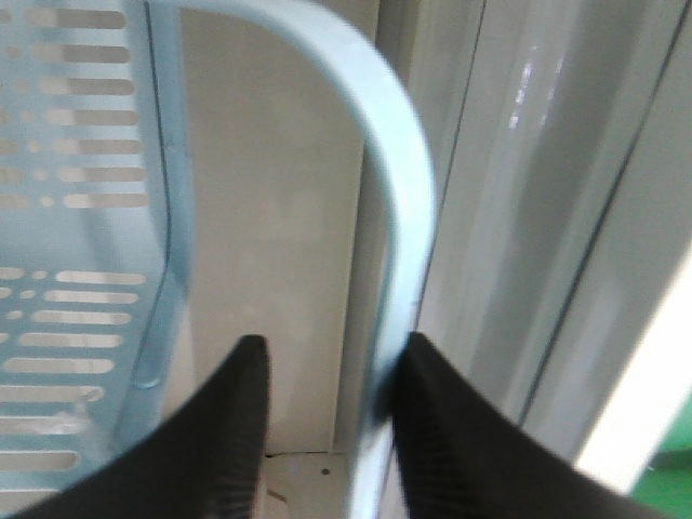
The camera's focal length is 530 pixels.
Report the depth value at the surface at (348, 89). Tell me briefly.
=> Looks like 9.1 cm.
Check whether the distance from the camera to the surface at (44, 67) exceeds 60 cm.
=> no
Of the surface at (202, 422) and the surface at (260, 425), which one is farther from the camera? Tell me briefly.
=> The surface at (260, 425) is more distant.
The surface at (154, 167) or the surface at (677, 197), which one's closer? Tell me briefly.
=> The surface at (677, 197) is closer to the camera.
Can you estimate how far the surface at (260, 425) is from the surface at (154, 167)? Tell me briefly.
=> I'd say 23.3 cm.
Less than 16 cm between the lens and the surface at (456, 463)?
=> yes
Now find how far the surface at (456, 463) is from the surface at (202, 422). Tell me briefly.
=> 3.8 cm or so.
